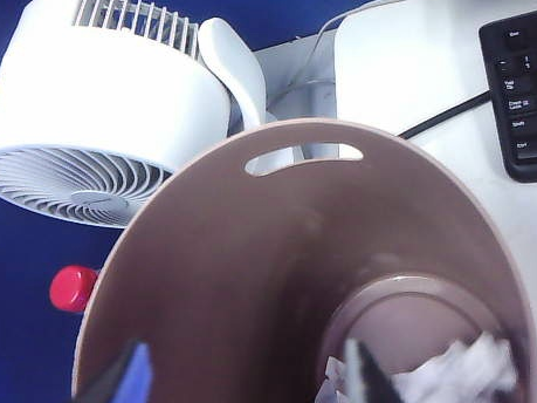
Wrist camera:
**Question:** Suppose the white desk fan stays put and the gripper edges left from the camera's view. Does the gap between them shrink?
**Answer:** yes

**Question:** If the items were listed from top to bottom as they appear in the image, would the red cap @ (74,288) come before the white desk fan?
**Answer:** no

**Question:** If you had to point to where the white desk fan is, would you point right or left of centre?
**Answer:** left

